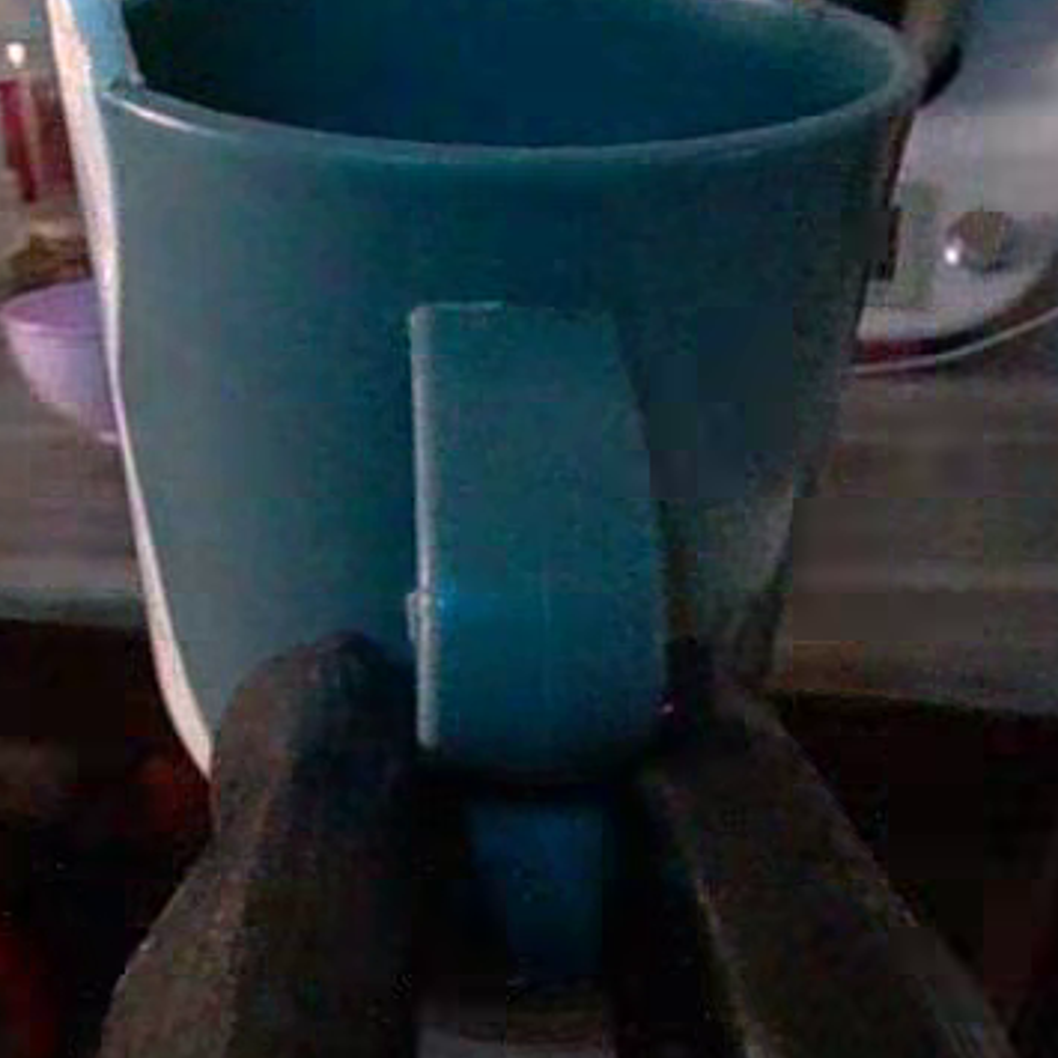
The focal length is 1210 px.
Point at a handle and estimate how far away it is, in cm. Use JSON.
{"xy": [537, 537], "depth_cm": 7.2}
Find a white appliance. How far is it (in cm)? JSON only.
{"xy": [993, 177], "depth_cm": 65.3}
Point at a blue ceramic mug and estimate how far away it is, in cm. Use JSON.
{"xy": [487, 284], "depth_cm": 8.2}
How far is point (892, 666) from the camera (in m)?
0.362
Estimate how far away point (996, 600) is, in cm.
39.4
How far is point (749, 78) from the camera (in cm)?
12.9
